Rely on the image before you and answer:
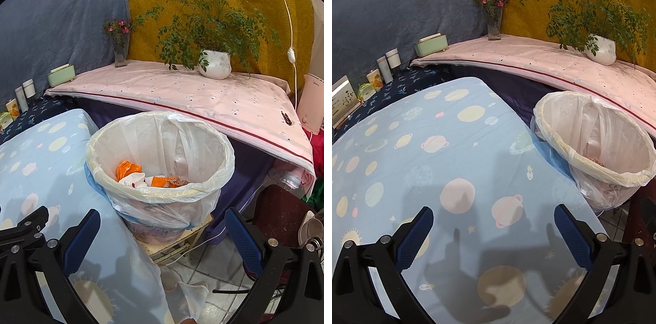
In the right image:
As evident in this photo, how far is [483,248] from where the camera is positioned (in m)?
0.145

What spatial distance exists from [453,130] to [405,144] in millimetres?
100

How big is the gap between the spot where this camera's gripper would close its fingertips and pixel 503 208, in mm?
47

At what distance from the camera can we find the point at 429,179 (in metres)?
0.205

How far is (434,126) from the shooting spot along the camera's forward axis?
279 millimetres

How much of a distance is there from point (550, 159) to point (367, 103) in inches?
34.56

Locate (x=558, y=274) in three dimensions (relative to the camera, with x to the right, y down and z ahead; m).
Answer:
(0.067, 0.117, 0.118)

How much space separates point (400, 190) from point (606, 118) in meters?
0.448

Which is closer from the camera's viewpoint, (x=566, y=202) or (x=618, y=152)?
(x=566, y=202)

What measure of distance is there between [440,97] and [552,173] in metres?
0.327

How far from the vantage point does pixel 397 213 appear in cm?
17.4

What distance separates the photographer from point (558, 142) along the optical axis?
7.45 inches

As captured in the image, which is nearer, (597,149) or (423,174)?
(423,174)

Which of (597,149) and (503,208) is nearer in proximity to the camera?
(503,208)

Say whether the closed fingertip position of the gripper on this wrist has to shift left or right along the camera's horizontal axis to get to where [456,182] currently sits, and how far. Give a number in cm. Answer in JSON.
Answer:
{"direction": "left", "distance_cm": 4.7}

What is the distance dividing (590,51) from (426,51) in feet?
2.898

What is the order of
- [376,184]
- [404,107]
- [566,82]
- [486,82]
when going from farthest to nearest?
[486,82] → [404,107] → [566,82] → [376,184]

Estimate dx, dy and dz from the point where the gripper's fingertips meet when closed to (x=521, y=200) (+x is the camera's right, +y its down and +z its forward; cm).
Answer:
(3.4, 1.1, 4.5)

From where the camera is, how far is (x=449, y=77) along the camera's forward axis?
2.415 feet

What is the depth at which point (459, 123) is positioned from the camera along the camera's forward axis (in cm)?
27.7

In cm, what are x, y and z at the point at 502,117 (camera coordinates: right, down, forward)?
(1.5, -8.2, 27.3)

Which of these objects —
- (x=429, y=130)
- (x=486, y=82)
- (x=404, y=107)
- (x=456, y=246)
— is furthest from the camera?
(x=486, y=82)

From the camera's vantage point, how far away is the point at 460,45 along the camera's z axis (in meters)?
0.783

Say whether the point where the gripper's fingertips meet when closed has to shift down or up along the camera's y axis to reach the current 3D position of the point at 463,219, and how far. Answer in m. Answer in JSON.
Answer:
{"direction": "down", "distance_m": 0.032}

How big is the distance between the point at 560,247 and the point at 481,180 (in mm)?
128

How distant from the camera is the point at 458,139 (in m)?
0.249

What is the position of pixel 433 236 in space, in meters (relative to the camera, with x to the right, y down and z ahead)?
(-0.070, 0.088, 0.155)
